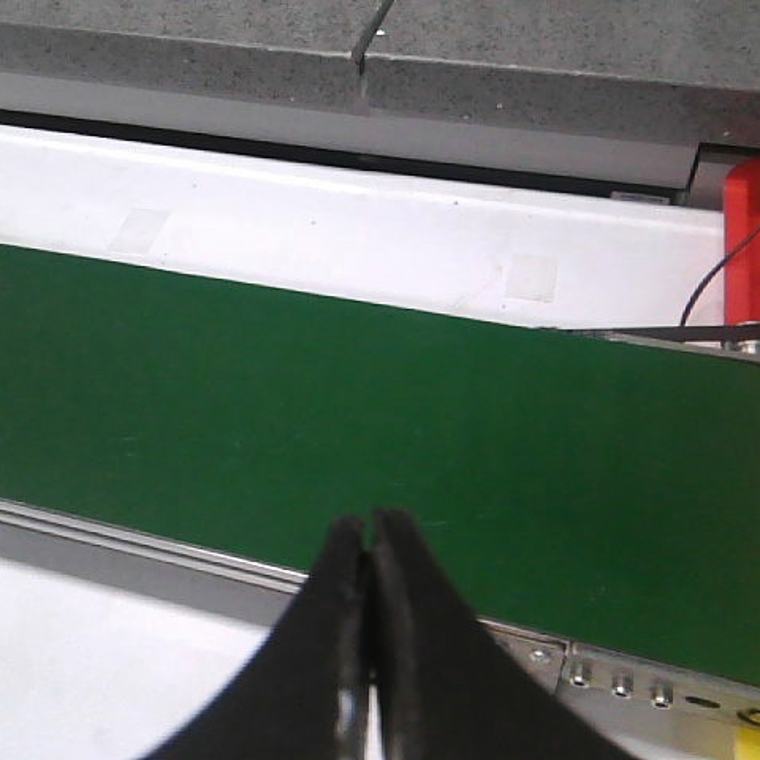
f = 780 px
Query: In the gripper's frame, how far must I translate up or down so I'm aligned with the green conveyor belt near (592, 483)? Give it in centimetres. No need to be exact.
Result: 9 down
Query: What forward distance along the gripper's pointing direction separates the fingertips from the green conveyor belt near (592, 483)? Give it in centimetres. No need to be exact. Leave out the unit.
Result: 19
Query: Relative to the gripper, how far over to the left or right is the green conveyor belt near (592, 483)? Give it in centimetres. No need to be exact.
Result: 9 right
